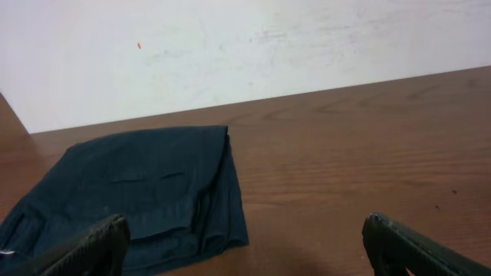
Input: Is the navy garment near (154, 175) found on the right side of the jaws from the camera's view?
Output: no
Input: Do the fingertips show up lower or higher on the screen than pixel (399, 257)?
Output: higher
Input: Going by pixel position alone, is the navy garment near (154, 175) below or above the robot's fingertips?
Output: above
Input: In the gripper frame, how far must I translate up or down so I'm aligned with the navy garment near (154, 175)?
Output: 11.1 cm down
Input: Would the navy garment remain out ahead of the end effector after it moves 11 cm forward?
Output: yes
